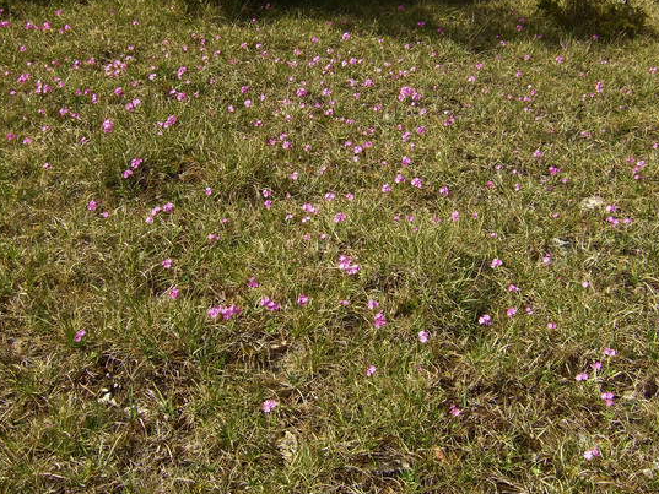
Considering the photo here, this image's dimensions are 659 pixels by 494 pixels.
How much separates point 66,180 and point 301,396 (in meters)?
1.89

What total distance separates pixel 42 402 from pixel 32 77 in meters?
2.82

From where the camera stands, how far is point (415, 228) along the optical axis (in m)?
3.07

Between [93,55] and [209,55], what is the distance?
2.82 ft

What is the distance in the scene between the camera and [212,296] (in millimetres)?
2826

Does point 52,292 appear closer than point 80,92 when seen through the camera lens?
Yes

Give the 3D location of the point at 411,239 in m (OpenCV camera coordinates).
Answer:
(0.39, -0.04, 2.99)

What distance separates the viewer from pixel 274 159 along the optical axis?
3.69 m

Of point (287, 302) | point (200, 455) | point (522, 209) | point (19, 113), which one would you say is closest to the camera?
point (200, 455)

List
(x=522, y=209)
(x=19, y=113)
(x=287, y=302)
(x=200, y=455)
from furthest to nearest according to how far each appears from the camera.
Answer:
(x=19, y=113), (x=522, y=209), (x=287, y=302), (x=200, y=455)

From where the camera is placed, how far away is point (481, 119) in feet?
13.9

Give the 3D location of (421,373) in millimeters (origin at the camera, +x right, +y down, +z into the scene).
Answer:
(353, 483, 2450)

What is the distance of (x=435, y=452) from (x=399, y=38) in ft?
13.0

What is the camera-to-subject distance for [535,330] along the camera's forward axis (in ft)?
8.77

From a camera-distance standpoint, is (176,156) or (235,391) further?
(176,156)

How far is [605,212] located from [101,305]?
258 cm

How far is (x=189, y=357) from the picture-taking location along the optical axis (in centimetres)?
254

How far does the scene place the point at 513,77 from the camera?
4.77 meters

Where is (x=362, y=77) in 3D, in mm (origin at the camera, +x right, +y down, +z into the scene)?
(248, -1265, 4669)

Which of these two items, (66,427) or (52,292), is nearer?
(66,427)

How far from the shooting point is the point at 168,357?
8.30 ft

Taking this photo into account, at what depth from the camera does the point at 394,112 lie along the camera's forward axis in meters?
4.29

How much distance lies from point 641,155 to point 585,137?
1.15 feet
